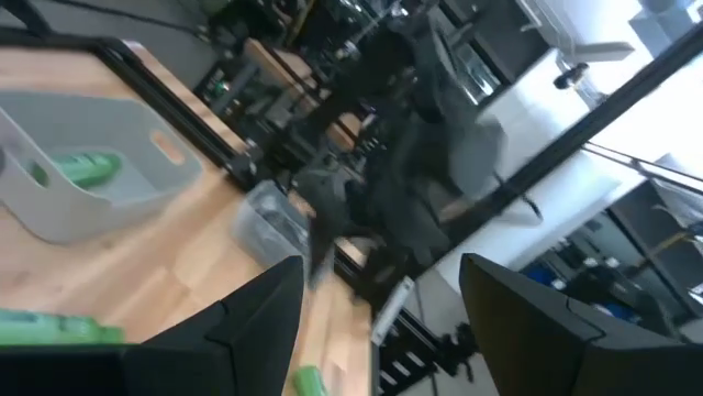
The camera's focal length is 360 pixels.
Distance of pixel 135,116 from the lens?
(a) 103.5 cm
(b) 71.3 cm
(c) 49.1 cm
(c) 49.1 cm
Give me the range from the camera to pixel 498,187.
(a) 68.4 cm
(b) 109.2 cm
(a) 68.4 cm
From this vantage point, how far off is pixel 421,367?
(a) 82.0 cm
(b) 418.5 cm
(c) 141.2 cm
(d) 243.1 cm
(a) 82.0 cm
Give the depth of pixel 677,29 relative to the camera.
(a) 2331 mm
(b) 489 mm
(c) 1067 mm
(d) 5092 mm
(a) 2331 mm
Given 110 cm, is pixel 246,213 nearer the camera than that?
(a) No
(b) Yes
(b) Yes
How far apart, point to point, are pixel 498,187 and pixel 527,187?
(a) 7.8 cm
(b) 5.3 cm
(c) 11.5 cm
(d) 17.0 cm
(b) 5.3 cm
